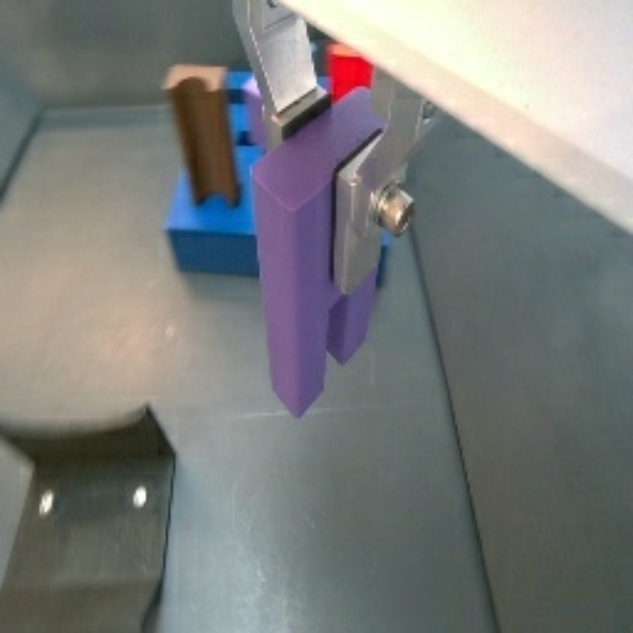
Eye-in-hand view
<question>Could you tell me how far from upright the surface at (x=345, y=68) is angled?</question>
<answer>1 deg.</answer>
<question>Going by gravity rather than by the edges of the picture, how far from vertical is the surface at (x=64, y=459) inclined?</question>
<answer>2 deg.</answer>
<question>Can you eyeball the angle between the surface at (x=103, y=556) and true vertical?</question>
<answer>90 deg.</answer>
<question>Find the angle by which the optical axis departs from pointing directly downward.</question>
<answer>36 deg.</answer>
